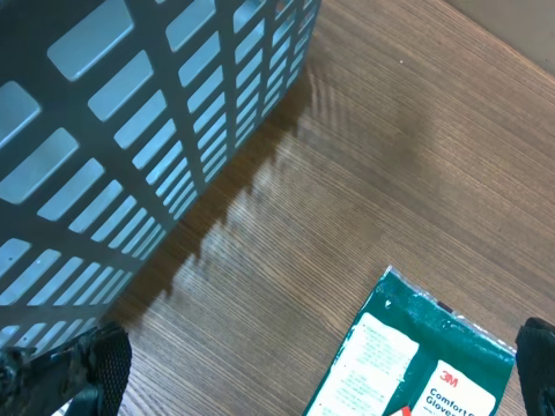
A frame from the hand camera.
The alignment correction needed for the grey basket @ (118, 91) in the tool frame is 2.8 inches to the left and 2.0 inches up.
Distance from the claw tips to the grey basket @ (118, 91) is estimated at 4.3 inches.
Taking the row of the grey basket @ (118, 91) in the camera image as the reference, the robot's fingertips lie below it.
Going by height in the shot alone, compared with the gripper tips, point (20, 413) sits lower.
